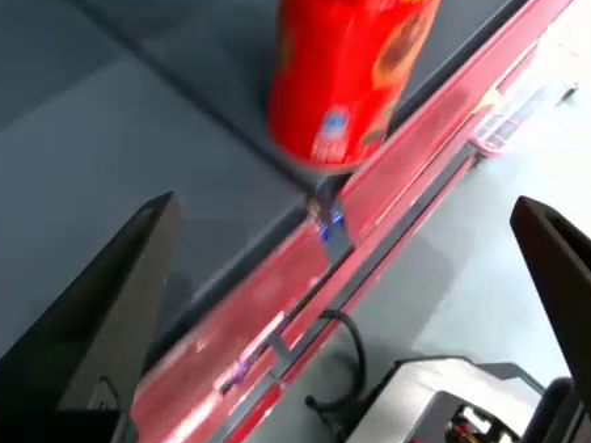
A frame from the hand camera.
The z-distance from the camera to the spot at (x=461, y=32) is 27.7 cm.
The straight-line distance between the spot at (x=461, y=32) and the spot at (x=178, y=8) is 18.0 cm.
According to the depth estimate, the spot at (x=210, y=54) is 25.4 cm from the camera.
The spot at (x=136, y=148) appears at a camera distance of 22.3 cm.
